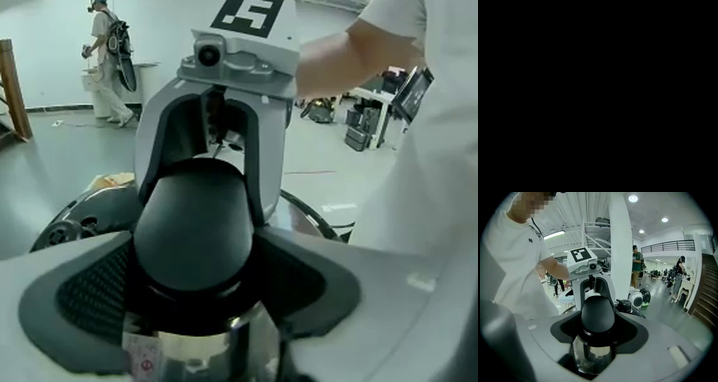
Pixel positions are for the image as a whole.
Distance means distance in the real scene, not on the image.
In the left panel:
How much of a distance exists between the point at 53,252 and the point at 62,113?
3.732 metres

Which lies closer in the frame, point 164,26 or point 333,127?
point 164,26

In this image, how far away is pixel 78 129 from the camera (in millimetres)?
1876

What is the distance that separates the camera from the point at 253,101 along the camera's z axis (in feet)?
0.453

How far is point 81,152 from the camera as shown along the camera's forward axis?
155.5 centimetres

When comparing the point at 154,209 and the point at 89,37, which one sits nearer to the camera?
the point at 154,209

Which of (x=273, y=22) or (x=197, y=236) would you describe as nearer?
(x=197, y=236)

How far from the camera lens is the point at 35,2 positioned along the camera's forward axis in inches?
40.05

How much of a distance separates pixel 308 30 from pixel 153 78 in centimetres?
421.9

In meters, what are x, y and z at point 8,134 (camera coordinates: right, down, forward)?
(-2.750, -0.499, 1.265)

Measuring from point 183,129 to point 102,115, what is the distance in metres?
2.933

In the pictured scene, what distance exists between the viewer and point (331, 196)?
1.895m

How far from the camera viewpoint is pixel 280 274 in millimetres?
100

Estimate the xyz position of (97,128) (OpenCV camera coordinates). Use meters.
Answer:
(-1.769, -0.723, 1.952)

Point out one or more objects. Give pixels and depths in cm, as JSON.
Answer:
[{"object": "floor", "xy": [72, 149], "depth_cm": 155.2}]

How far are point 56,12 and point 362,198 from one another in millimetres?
4850

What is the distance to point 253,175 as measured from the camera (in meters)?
0.121

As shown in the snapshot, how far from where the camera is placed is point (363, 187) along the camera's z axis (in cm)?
203.9
